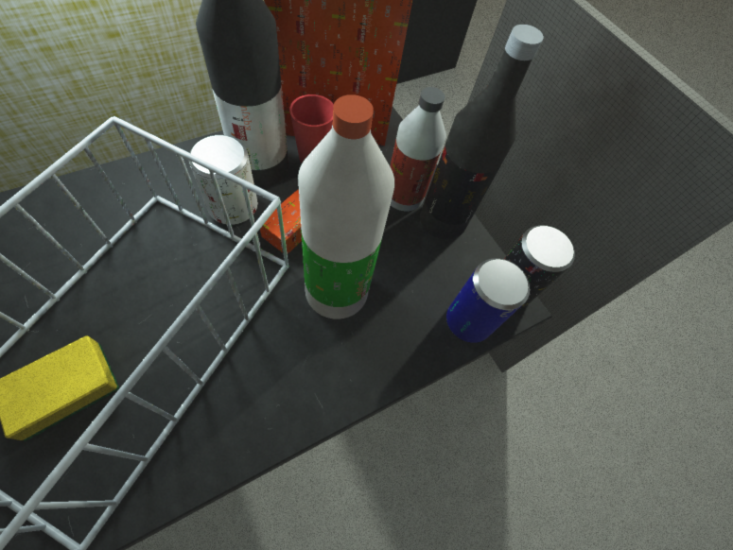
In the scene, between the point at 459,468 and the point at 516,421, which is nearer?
the point at 459,468

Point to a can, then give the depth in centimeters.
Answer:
(229, 161), 53.1 centimeters

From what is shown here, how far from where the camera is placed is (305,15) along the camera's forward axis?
530mm

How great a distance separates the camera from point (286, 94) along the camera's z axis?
0.635m

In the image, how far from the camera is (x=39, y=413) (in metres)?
0.442

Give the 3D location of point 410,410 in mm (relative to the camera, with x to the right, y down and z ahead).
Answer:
(131, 405, 1242)

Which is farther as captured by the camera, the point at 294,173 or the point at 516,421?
the point at 516,421

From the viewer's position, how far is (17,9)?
60.9 cm

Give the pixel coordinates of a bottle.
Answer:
[343, 211]

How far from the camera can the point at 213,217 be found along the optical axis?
0.608 meters

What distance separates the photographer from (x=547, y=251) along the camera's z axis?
0.500 m

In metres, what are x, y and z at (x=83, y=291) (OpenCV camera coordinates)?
(-0.372, 0.022, 0.544)

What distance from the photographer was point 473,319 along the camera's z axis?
507 mm

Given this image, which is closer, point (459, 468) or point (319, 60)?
point (319, 60)

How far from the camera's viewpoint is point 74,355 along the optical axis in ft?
1.554

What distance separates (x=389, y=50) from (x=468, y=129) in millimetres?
189

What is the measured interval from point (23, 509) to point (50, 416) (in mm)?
171

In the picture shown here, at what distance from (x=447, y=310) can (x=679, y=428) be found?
1203mm

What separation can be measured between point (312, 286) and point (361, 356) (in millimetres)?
116
